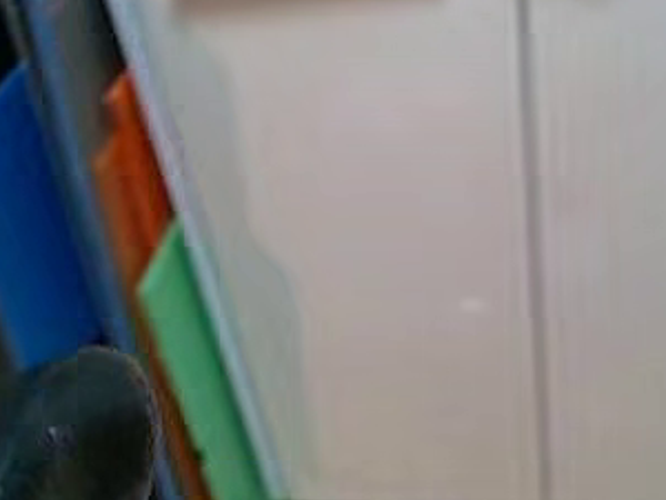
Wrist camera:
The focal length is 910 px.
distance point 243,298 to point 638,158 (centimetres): 36
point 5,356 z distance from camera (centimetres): 88
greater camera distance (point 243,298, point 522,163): point 243,298
